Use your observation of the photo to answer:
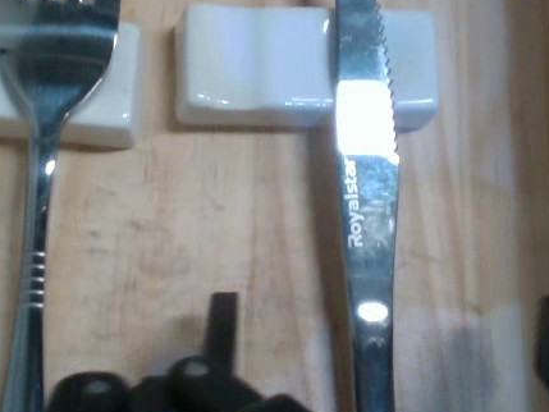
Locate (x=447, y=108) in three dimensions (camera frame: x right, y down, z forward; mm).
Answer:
(54, -31, 245)

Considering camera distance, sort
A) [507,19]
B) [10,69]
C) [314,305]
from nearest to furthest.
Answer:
[10,69] < [314,305] < [507,19]

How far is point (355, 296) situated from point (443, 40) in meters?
0.090

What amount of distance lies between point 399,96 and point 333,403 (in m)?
0.090

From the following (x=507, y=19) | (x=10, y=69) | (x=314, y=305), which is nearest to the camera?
(x=10, y=69)

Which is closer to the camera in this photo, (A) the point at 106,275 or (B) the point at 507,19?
(A) the point at 106,275

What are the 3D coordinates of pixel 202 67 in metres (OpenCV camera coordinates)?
(-0.020, -0.040, 0.219)

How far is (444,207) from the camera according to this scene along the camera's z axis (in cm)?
23.8

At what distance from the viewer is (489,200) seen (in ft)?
0.789

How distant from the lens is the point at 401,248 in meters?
0.233

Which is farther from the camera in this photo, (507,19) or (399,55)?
(507,19)

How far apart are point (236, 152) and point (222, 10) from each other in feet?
0.136

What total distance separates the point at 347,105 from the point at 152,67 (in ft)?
0.196

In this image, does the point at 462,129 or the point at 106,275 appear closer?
the point at 106,275

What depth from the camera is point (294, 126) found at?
0.761 feet

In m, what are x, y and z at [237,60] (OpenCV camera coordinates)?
(-0.011, -0.042, 0.221)

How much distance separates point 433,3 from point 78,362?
15.6 centimetres

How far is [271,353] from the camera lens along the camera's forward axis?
0.219 meters

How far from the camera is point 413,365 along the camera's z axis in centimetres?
22.5

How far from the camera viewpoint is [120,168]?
223 millimetres

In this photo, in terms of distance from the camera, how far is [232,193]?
0.227 meters

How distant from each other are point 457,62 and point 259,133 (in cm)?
6.9

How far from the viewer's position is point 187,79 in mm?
219
